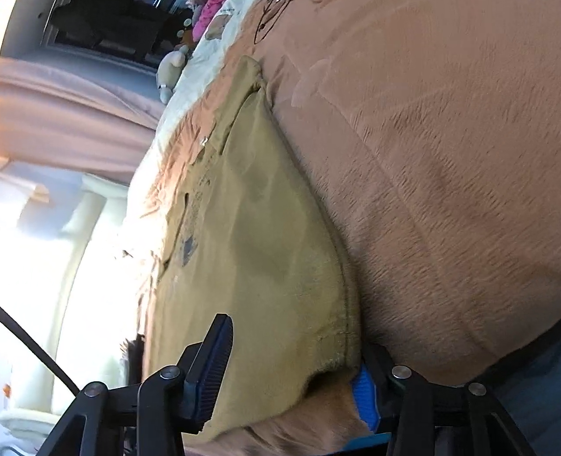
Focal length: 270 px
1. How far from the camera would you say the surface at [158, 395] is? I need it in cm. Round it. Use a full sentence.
Along the camera's viewing axis, the surface at [158, 395] is 7 cm out.
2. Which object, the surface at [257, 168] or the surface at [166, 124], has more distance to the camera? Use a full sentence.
Depth comparison of the surface at [257, 168] and the surface at [166, 124]: the farther is the surface at [166, 124].
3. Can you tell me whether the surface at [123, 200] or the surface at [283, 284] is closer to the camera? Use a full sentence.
Of the surface at [123, 200] and the surface at [283, 284], the lower depth value goes to the surface at [283, 284].
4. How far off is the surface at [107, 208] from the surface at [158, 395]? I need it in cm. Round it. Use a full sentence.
The surface at [158, 395] and the surface at [107, 208] are 217 cm apart.
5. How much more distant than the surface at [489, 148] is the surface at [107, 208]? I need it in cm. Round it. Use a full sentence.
Along the optical axis, the surface at [107, 208] is offset behind the surface at [489, 148] by 171 cm.
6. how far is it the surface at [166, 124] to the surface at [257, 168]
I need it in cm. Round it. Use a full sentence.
The distance separating the surface at [166, 124] and the surface at [257, 168] is roughly 116 cm.
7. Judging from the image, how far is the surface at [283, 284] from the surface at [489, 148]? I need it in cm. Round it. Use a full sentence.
The direct distance between the surface at [283, 284] and the surface at [489, 148] works out to 14 cm.
